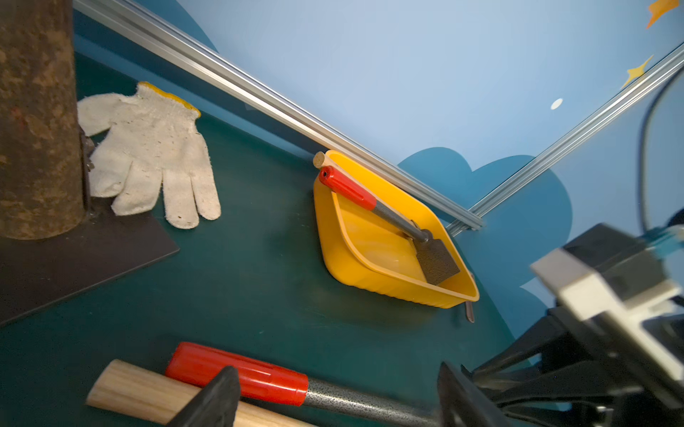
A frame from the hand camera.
### Say someone nudges the dark base plate at pixel (x=105, y=257) straight away from the middle of the picture. Would it slide right or left?
Left

### If someone looks at this photo as it is, which side, right or left, should they search for the dark base plate at pixel (x=105, y=257)?
Left

